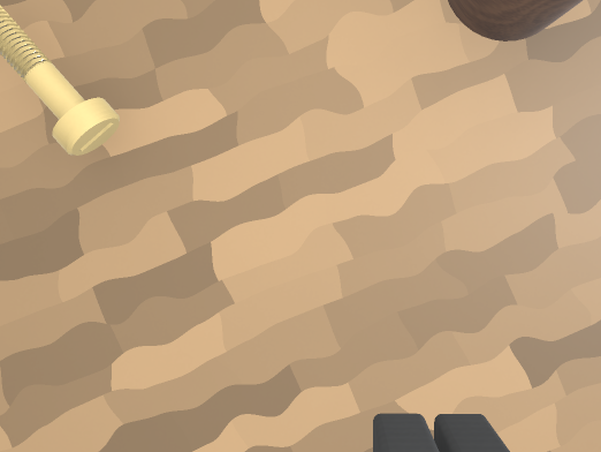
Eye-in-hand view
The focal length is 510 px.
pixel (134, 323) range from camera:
0.136 metres.
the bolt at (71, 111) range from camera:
0.119 metres.
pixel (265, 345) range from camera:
0.136 metres.
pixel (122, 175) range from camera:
0.134 metres.
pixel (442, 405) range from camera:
0.136 metres.
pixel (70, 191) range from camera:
0.135 metres.
